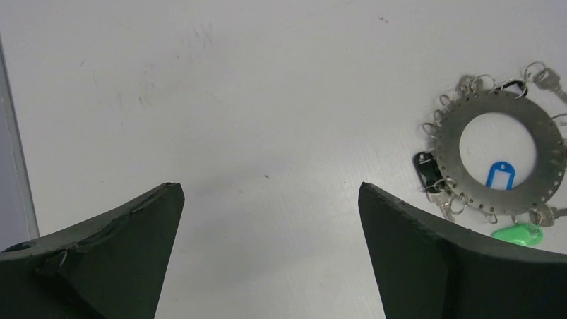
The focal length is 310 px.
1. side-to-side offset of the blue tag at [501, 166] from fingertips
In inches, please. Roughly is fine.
Right by 10 in.
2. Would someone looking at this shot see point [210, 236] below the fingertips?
Yes.
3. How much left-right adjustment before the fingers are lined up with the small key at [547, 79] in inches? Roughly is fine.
Right by 12 in.
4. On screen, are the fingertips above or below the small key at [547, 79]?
Below.
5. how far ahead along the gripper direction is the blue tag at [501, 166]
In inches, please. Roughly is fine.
5 in.
